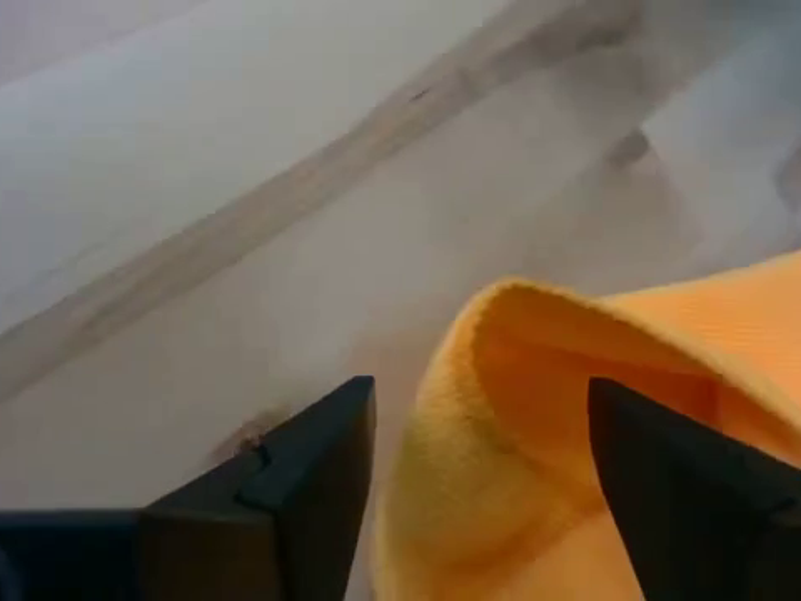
**Question:** Is the towel located at [798, 349] sitting left or right of the fingertips?
**Answer:** right

**Question:** Still short of the towel located at [798, 349] after the jaws advance 0.06m straight ahead? Answer yes or no.
**Answer:** No.

